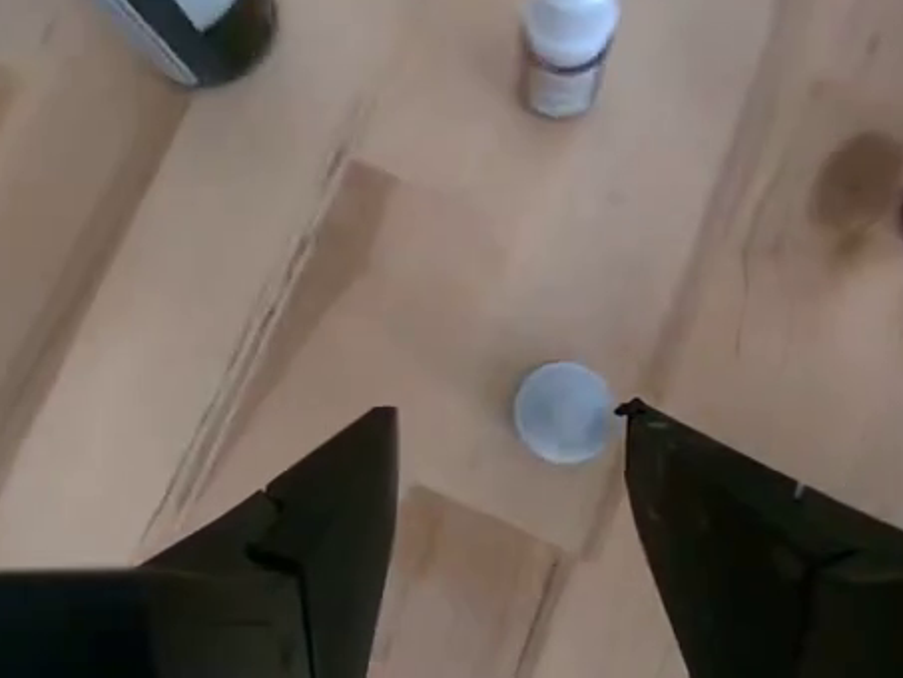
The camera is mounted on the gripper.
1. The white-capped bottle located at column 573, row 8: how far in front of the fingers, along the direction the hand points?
29 millimetres
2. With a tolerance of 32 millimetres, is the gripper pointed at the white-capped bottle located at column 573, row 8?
No
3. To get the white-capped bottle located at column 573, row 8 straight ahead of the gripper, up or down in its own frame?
Up
